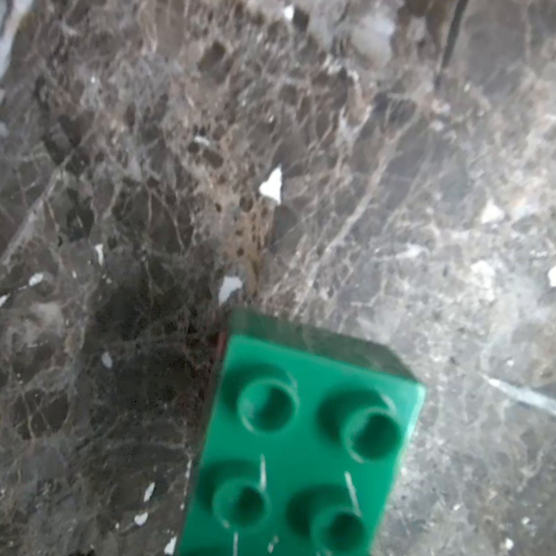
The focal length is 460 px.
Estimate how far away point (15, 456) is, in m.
0.14
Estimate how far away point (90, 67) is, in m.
0.12
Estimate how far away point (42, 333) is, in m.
0.14
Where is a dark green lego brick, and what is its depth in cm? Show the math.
Position in the image: (314, 394)
Edge pixels: (192, 494), (372, 542)
Apparent span = sqrt((372 - 192)^2 + (542 - 494)^2) = 186 px
True span ≈ 3.0 cm
Distance from the camera = focal length * true span / apparent span = 460 * 3.0 / 186 = 7.4 cm
